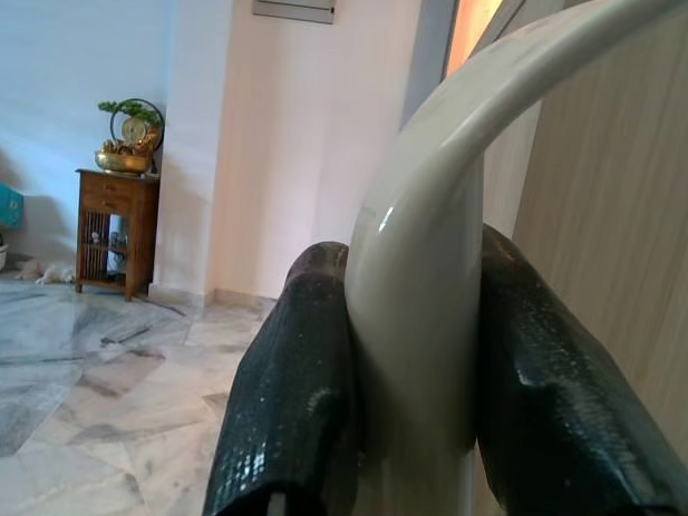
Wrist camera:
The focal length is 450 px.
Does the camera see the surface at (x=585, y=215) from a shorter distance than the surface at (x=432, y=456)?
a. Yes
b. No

b

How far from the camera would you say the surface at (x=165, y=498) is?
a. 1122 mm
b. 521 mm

a

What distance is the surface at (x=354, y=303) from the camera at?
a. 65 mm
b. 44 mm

a

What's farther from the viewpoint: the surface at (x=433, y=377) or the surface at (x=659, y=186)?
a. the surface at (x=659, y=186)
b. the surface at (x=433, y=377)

a

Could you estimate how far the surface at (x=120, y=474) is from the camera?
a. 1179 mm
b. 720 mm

a

